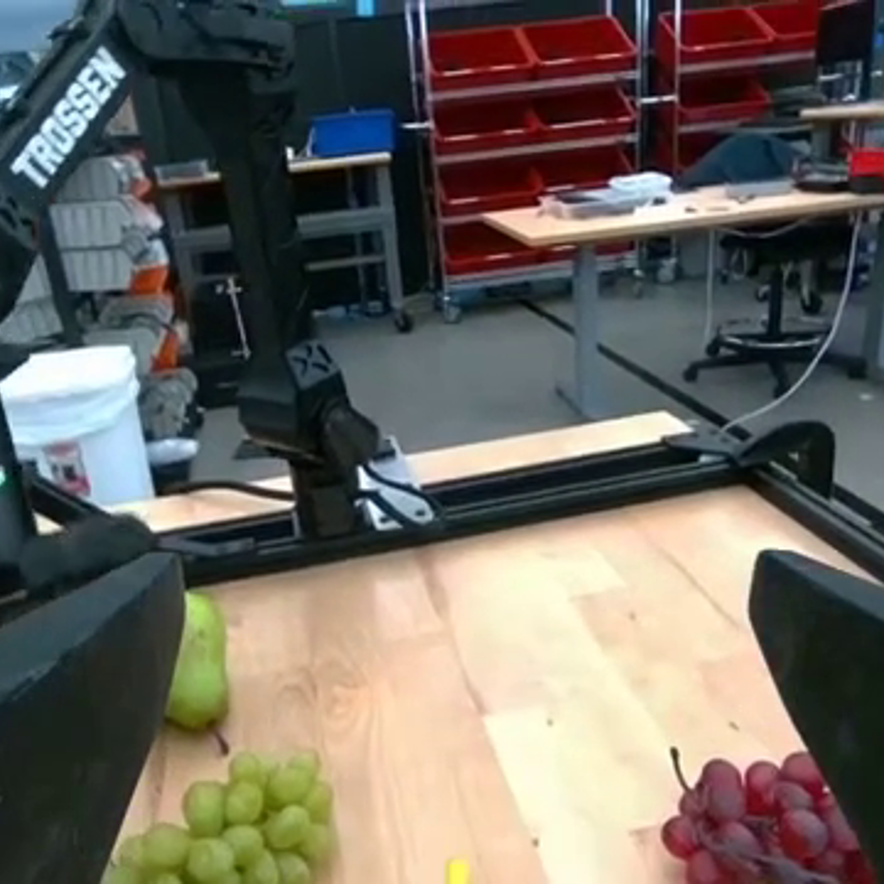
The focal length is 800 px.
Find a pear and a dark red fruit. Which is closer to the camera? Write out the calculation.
Pear: pixel (197, 696), depth ≈ 47.4 cm
Dark red fruit: pixel (676, 833), depth ≈ 35.5 cm
Compare the depths: 35.5 < 47.4
Closer: dark red fruit
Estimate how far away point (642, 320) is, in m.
4.025
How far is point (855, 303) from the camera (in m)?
3.295
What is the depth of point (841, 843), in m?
0.321
